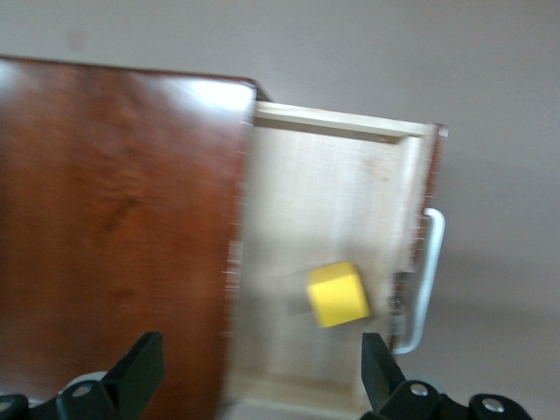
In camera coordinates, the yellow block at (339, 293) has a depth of 35 centimeters.
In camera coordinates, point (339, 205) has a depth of 39 centimeters.
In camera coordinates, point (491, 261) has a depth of 49 centimeters.
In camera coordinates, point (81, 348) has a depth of 34 centimeters.
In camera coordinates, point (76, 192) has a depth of 31 centimeters.
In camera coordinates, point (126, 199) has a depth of 31 centimeters.
